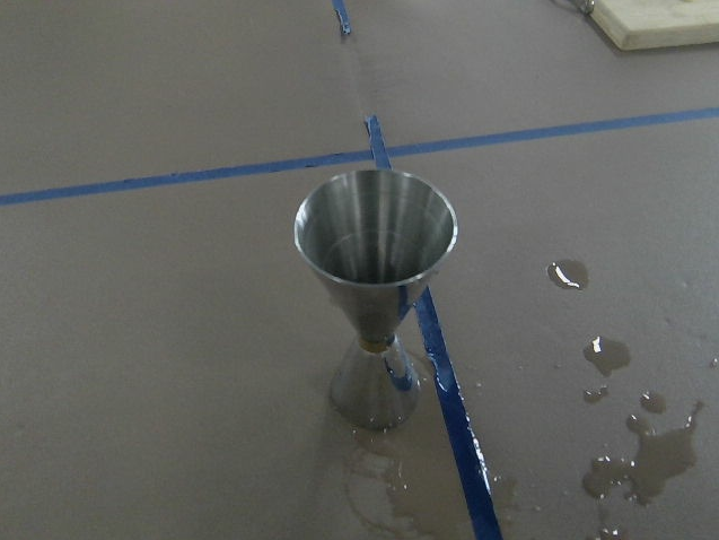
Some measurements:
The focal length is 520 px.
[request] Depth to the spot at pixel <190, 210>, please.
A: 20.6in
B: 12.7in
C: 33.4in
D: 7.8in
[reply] B
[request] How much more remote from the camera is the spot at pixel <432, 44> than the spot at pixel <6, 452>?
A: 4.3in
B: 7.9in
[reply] B
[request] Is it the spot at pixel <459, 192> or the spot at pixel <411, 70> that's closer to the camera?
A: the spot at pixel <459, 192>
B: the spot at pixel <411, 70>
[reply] A
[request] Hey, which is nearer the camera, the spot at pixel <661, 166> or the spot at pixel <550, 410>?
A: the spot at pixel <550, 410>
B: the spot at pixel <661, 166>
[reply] A
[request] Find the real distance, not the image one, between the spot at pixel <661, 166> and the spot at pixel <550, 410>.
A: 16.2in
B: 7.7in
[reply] B
